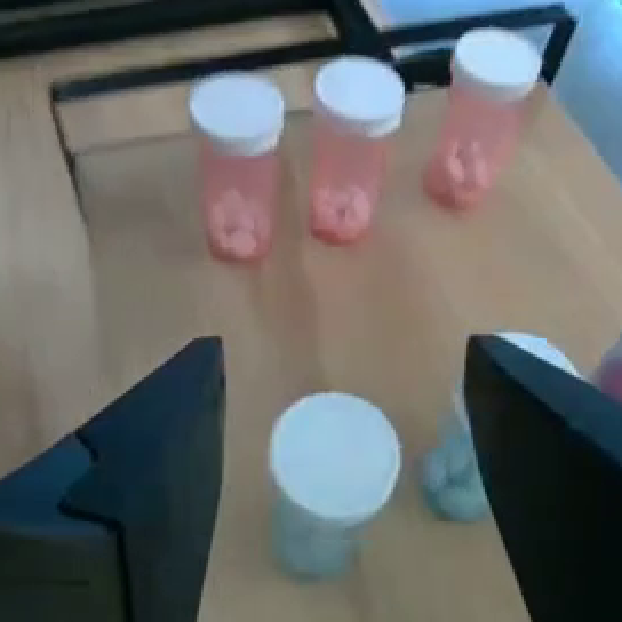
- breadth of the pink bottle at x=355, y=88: 2.2 cm
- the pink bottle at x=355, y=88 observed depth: 21.6 cm
